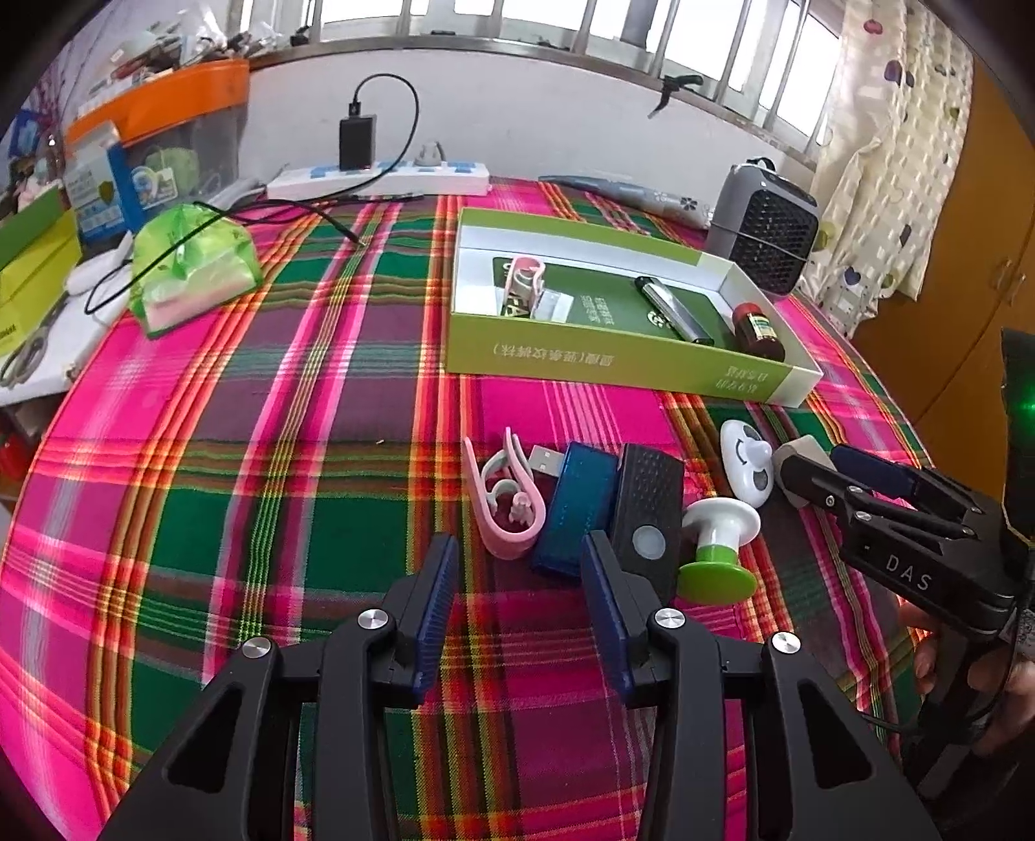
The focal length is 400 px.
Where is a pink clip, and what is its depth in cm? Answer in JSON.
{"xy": [504, 544], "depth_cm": 12.5}
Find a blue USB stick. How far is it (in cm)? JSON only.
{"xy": [583, 495], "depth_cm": 14.2}
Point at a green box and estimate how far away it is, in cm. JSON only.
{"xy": [483, 343], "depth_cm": 17.5}
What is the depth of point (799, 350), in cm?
22.4
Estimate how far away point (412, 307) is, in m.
0.220
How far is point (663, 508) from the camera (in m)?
0.136
